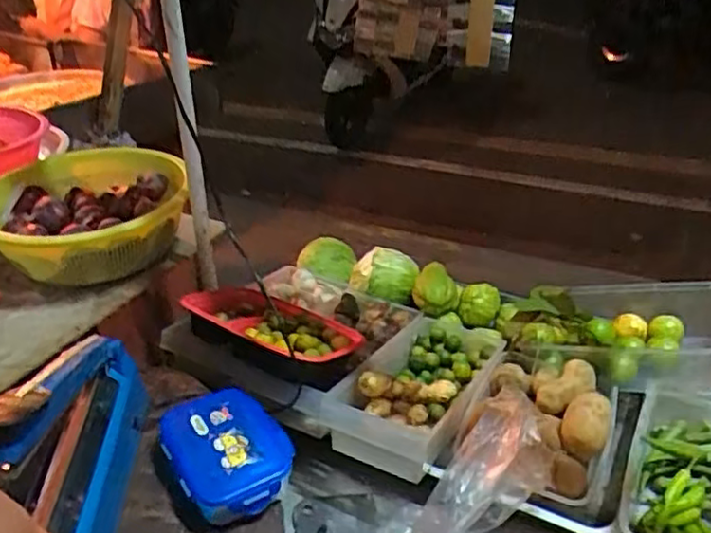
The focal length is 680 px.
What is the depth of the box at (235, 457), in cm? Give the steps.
Edges: (172, 406), (263, 511)
Real size: about 14.5 cm
Size in the image = sqrt((263 - 172)^2 + (511 - 406)^2) = 139 px
Depth = focal length * real size / size in the image = 680 * 14.5 / 139 = 70.9 cm
